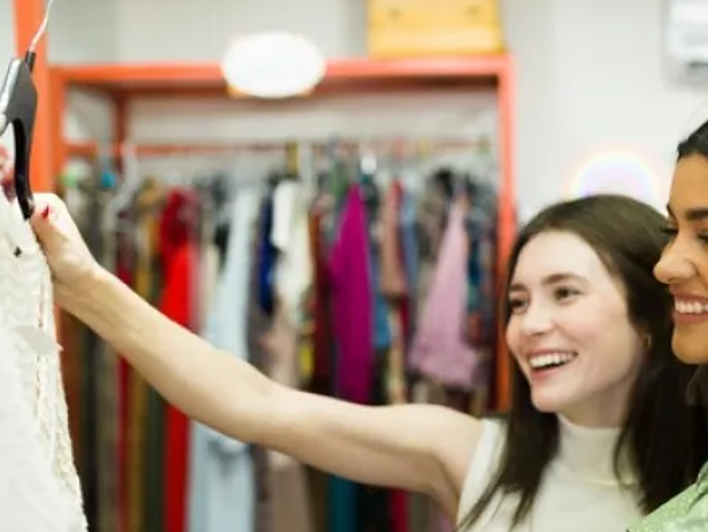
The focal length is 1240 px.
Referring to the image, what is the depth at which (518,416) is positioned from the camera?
1764 mm

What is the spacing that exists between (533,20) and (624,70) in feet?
1.04

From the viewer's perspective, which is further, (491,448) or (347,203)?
(347,203)

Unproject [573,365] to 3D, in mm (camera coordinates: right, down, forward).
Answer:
(300, 135, 1680)

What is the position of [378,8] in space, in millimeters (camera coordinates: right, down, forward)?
(67, -693, 3393)

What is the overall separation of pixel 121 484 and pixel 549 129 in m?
1.65

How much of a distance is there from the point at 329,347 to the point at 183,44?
1235 mm

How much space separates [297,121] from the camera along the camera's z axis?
380cm

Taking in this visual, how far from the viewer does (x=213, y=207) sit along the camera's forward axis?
10.4 feet

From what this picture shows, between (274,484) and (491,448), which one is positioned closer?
(491,448)

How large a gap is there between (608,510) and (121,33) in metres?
2.64

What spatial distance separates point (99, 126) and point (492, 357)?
139 cm

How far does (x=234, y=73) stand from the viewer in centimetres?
329

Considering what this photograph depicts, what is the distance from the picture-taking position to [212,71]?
3236 millimetres

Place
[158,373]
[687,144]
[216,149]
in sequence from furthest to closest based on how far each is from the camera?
1. [216,149]
2. [158,373]
3. [687,144]

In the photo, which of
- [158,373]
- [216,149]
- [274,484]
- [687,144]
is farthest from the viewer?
[216,149]

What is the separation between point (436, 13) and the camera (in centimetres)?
336

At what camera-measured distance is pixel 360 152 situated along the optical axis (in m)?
3.57

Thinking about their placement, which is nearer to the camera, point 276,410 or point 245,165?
point 276,410

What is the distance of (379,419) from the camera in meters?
1.72

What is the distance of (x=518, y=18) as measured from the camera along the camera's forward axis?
3.77 metres

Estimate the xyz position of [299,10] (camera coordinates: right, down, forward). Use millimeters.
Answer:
(-163, -767, 3797)

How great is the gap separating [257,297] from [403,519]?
26.4 inches
